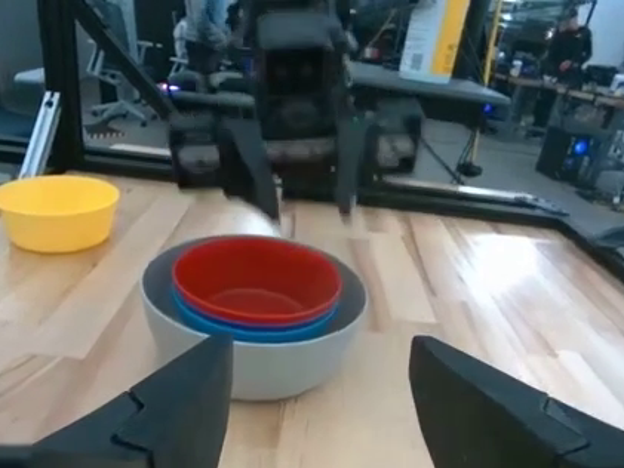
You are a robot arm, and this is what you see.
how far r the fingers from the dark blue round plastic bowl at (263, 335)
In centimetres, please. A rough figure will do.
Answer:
18
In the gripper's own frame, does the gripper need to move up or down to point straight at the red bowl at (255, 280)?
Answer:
down
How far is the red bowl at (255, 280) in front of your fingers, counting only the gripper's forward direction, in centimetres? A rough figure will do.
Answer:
26
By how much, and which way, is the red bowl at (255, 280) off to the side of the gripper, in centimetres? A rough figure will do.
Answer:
left by 4
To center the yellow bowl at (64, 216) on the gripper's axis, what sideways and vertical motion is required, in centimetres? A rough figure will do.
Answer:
left by 22, down by 5
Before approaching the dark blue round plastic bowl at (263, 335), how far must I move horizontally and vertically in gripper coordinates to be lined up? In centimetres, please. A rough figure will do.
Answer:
left by 2, down by 8
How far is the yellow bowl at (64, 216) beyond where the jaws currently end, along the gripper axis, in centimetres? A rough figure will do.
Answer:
34
